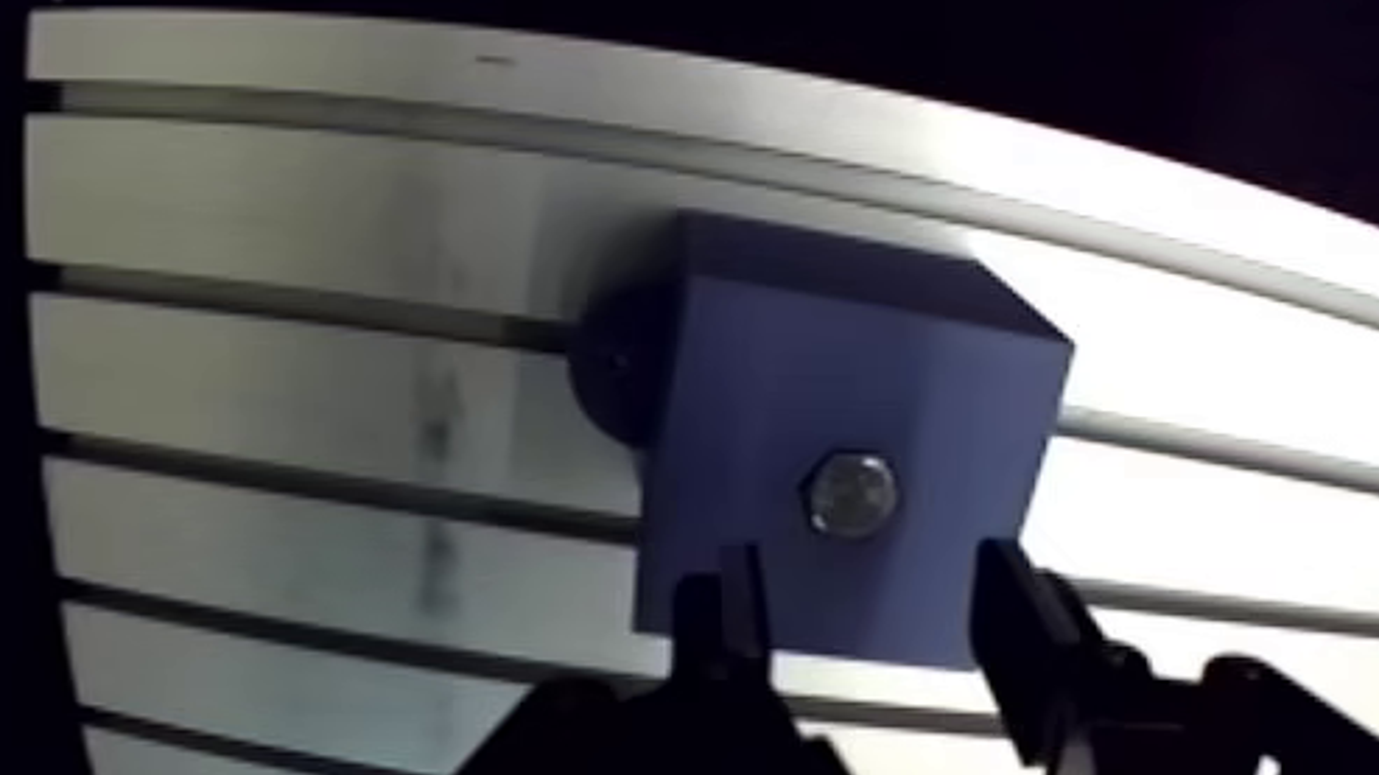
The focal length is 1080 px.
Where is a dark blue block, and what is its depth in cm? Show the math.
Location: (862, 348)
Endpoints: (660, 420), (1037, 473)
Size in pixels = sqrt((1037 - 660)**2 + (473 - 420)**2) = 381 px
Real size ~ 7.4 cm
Distance = focal length * real size / size in pixels = 1080 * 7.4 / 381 = 21.0 cm
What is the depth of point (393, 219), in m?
0.251
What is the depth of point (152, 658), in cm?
30.5
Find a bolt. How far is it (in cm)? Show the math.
Location: (848, 482)
Endpoints: (806, 495), (899, 495)
Size in pixels = 899 - 806 = 93 px
Real size ~ 1.8 cm
Distance = focal length * real size / size in pixels = 1080 * 1.8 / 93 = 20.9 cm
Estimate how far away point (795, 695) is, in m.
0.313
